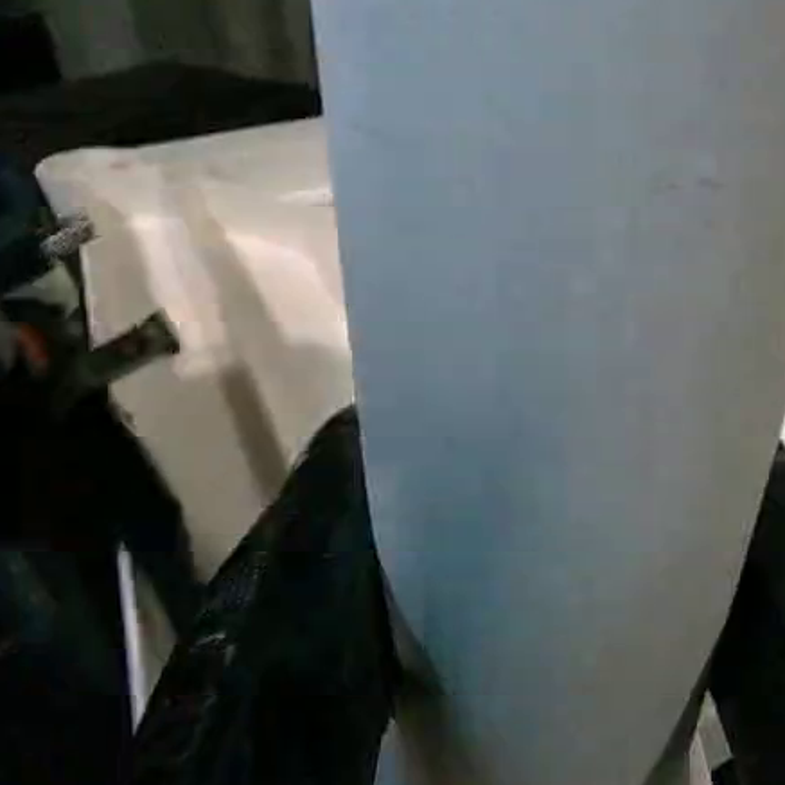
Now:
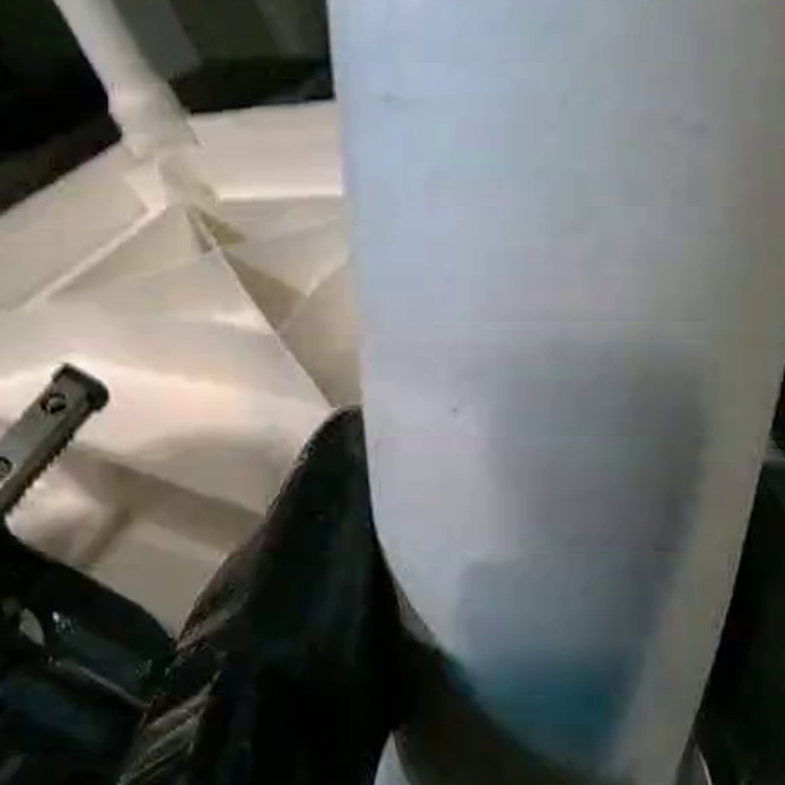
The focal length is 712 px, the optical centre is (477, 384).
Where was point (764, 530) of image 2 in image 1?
on the gripper
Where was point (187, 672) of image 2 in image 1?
on the gripper
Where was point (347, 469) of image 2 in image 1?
on the gripper
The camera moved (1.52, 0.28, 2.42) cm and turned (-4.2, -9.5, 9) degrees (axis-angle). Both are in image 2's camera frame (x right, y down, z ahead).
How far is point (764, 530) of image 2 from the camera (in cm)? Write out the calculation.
Match in image 1: it moves with the camera, so can't triangulate
Estimated depth ≈ 7.1 cm
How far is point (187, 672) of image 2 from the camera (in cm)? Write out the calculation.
Match in image 1: it moves with the camera, so can't triangulate
Estimated depth ≈ 5.5 cm
